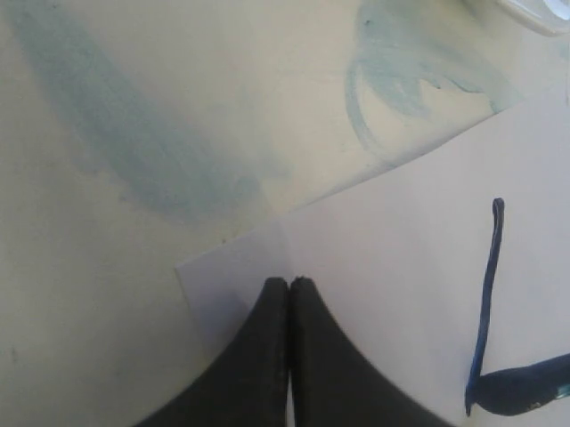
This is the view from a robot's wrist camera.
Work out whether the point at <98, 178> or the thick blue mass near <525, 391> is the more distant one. the thick blue mass near <525, 391>
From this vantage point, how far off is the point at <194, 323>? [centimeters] 10.9 centimeters
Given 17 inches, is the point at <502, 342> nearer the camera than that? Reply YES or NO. YES
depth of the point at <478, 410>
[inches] 6.7 inches
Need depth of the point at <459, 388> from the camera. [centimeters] 16.4 centimeters
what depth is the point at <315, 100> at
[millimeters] 144 millimeters
